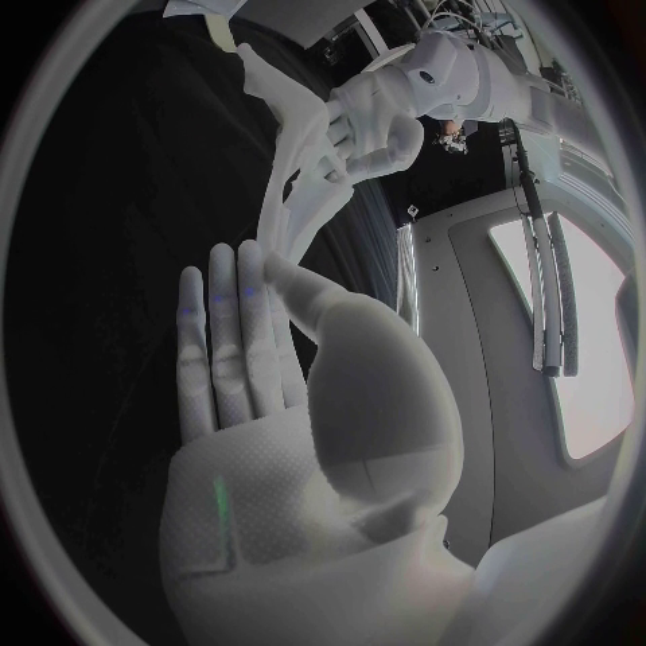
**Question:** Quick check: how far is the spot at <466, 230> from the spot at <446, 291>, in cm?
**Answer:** 83.7 centimetres.

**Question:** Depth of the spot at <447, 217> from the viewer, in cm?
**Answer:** 197.2 centimetres.

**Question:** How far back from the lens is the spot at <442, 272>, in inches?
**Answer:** 64.8 inches.

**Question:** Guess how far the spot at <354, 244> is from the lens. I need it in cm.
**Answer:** 109.7 centimetres.

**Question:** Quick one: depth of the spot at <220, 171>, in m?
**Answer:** 0.410 metres.

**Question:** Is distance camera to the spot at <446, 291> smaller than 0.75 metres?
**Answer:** No.

